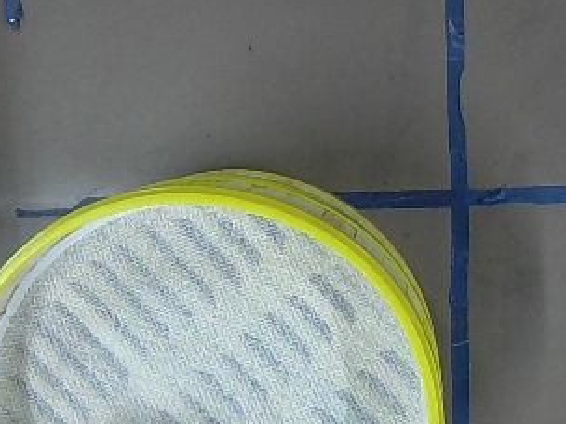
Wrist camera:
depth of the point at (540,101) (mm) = 467
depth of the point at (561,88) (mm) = 465
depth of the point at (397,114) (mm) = 478
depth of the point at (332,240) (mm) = 364
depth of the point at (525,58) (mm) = 466
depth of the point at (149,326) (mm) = 416
